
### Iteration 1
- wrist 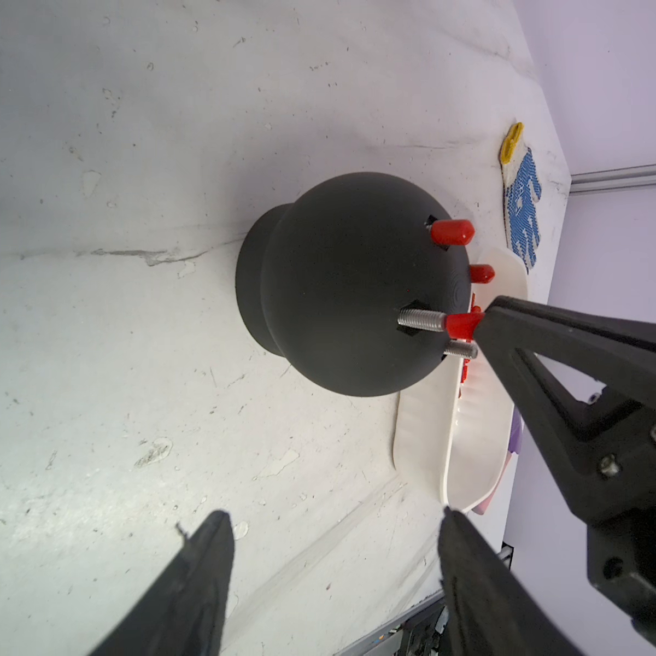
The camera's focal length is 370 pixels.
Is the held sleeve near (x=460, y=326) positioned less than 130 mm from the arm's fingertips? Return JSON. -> {"value": true}
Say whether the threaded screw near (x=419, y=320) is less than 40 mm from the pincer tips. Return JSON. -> {"value": false}

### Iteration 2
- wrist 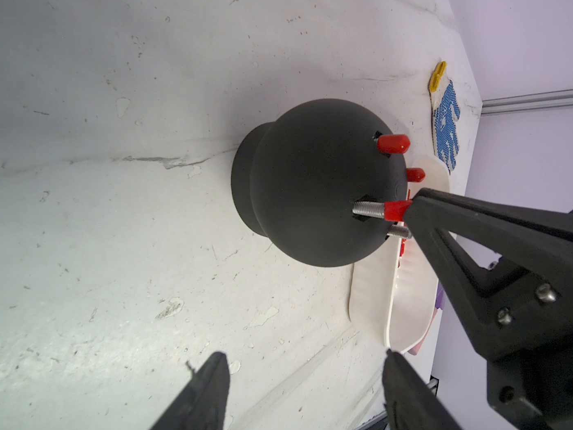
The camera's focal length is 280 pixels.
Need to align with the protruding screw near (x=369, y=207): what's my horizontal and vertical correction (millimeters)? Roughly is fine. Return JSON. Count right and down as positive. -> {"right_mm": 34, "down_mm": -19}

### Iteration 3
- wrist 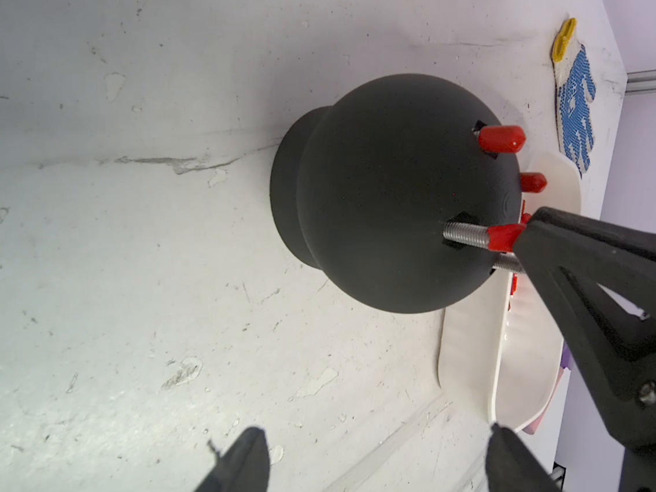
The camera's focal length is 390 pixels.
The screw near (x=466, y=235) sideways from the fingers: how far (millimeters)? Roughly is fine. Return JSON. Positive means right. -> {"right_mm": 33}
